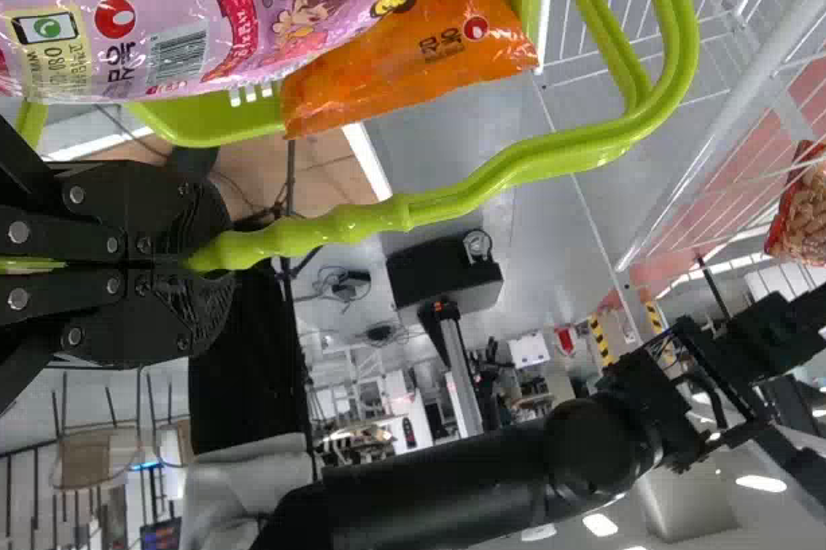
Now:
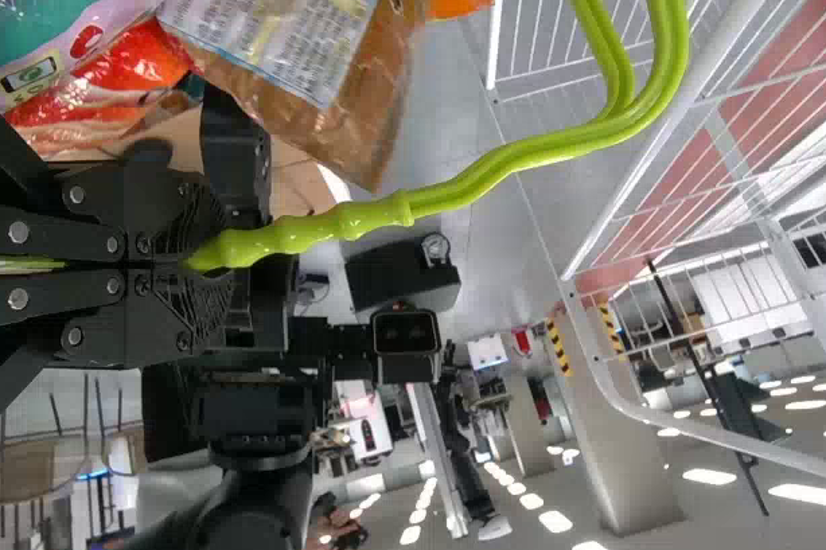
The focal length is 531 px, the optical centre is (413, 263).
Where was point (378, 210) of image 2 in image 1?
moved
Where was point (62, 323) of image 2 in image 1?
on the gripper
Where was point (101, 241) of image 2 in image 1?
on the gripper
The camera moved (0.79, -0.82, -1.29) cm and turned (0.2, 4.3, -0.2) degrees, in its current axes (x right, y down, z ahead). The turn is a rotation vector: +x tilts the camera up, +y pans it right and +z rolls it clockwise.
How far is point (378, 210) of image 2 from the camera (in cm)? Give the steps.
Match in image 1: it moved, so can't triangulate
Depth by eye ≈ 17.0 cm
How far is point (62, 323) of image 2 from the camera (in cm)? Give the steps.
Match in image 1: it moves with the camera, so can't triangulate
Depth by eye ≈ 12.8 cm
